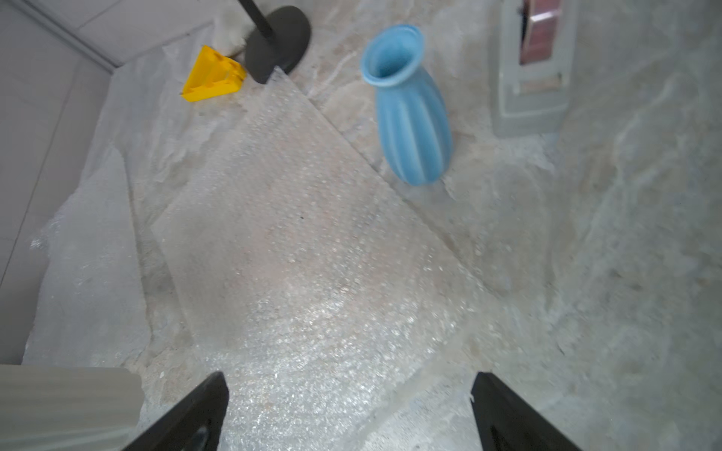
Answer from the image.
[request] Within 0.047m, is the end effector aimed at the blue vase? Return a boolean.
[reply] false
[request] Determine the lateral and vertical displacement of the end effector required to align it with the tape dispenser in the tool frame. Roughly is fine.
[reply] right: 0.15m, up: 0.11m
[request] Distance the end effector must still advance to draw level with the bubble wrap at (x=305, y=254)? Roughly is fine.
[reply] ~0.20m
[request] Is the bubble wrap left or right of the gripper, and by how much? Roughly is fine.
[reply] left: 0.06m
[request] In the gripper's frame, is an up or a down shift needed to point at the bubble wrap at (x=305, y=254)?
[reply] down
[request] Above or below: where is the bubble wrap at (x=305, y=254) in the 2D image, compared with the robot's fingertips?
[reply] above
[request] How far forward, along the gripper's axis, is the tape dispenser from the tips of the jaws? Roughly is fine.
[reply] ~0.19m
